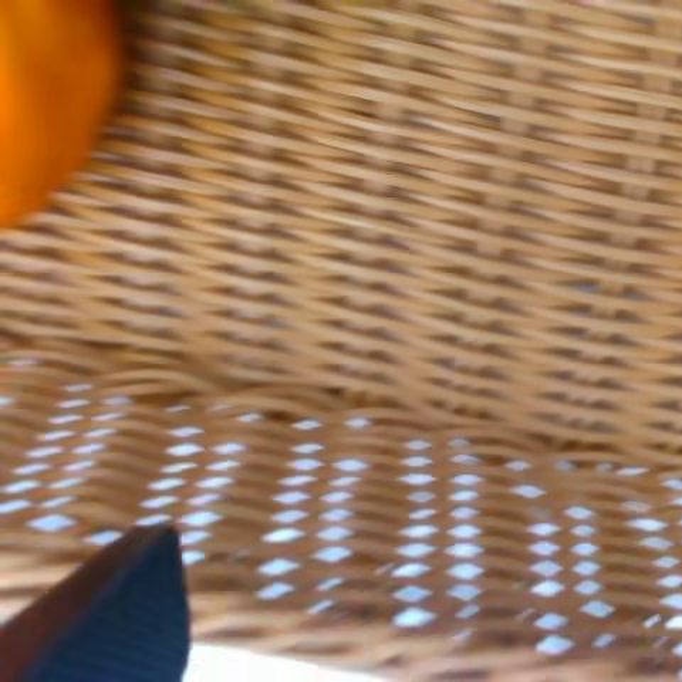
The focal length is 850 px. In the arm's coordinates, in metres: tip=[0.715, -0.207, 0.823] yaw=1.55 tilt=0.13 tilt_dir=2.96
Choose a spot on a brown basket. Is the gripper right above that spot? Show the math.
Brown basket: at (480, 316)
Going straight down, the gripper lands at: (461, 373)
Error right in the image ≈ 0.005 m
Error up in the image ≈ 0.015 m
Image right, in the arm's axes = (cos(yaw), sin(yaw)) = (cos(1.55), sin(1.55)) = (0.021, 1.000)
Image up, in the arm's axes = (-sin(yaw), cos(yaw)) = (-1.000, 0.021)
Move = error right × image right + error up × image up = 0.005 × (0.021, 1.000) + 0.015 × (-1.000, 0.021) = (-0.015, 0.005) m
New position = tip + move = (0.715, -0.207) + (-0.015, 0.005) = (0.700, -0.202) m
Length of the move = √((-0.015)² + 0.005²) = 0.016 m
Lined up (within 0.02 m)? 0.016 < 0.02, so yes
